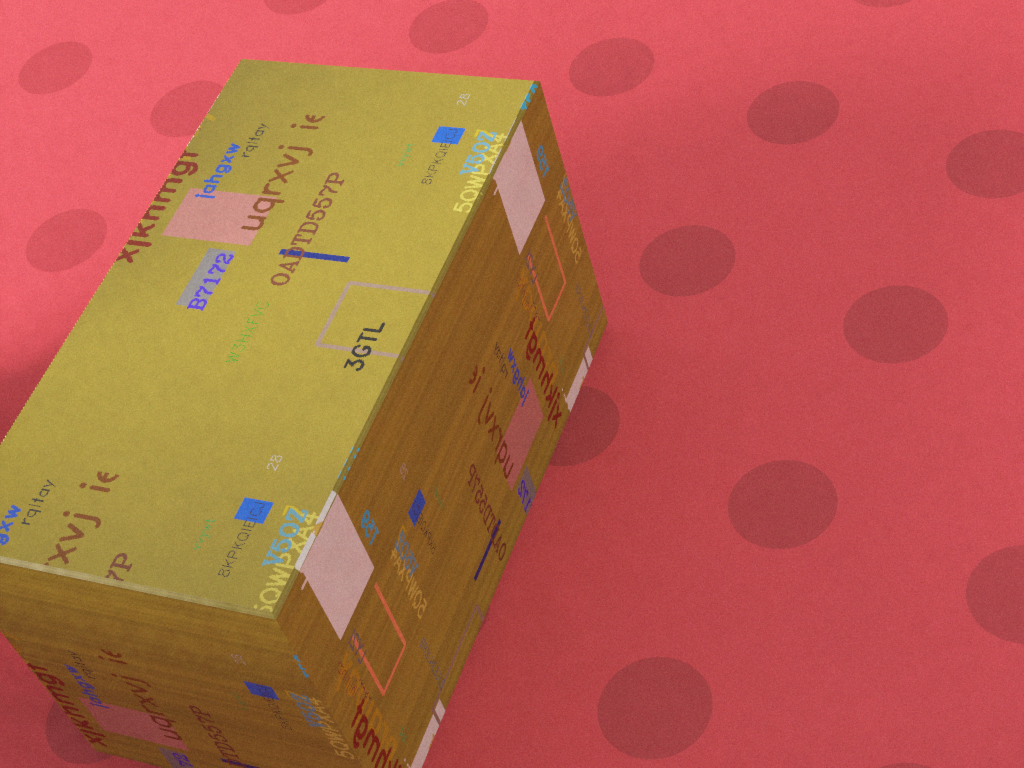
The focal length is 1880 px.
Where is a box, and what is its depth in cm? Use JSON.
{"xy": [301, 423], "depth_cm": 32.3}
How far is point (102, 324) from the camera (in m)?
0.350
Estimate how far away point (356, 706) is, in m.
0.329
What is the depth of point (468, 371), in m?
0.354
